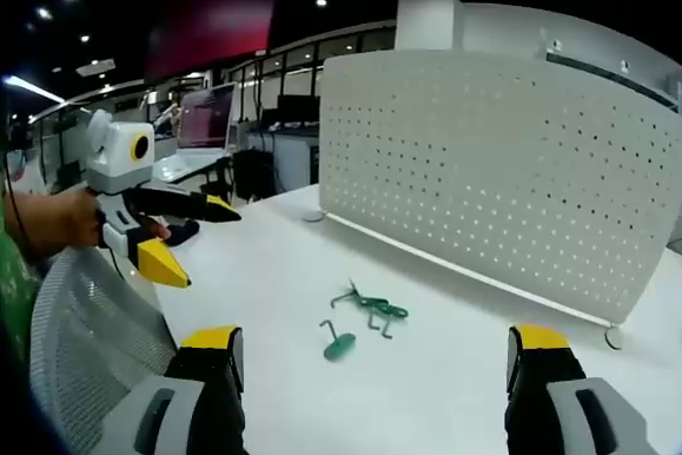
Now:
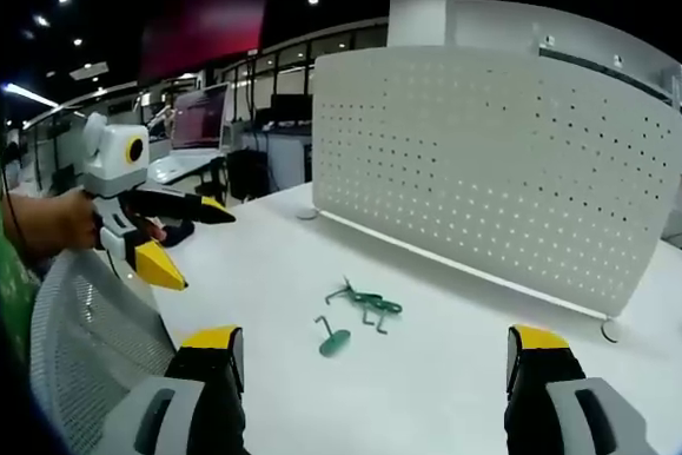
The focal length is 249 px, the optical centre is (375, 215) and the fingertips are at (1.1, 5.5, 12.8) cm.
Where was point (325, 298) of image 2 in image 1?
[331, 302]
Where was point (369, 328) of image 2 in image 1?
[374, 333]
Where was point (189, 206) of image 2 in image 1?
[194, 205]
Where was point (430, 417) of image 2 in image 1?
[433, 422]
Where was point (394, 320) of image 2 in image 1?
[399, 324]
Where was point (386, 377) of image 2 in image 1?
[391, 382]
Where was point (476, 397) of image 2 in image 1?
[479, 401]
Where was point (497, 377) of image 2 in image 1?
[501, 383]
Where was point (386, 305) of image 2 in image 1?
[393, 310]
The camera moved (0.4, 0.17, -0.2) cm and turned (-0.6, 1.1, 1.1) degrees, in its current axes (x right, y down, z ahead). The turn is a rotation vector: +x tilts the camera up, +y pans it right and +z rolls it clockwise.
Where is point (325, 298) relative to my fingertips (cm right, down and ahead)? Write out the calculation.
Same point in image 1: (331, 302)
Lens distortion: small
With the camera's turn undone = (331, 302) rotated by (0.6, -1.1, -1.1) degrees = (328, 300)
Disparity in x = 328 - 325 = 3 px, too small to triangulate
Estimated depth: about 33.5 cm
Right of the camera: about -7.1 cm
Down from the camera: about 11.9 cm
From the fingertips = (right, down, depth) - fingertips = (-7.1, 11.9, 33.5) - (1.1, 5.5, 12.8) = (-8.2, 6.4, 20.7) cm
Between the fingers? no
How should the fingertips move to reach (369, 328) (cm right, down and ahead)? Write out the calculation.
Same point in image 1: (374, 333)
Lens distortion: small
With the camera's turn undone = (374, 333) rotated by (0.6, -1.1, -1.1) degrees = (371, 330)
Disparity in x = 371 - 369 = 2 px, too small to triangulate
Estimated depth: about 29.4 cm
Right of the camera: about -0.8 cm
Down from the camera: about 14.5 cm
From the fingertips = (right, down, depth) - fingertips = (-0.8, 14.5, 29.4) - (1.1, 5.5, 12.8) = (-1.9, 9.0, 16.6) cm
Between the fingers? no
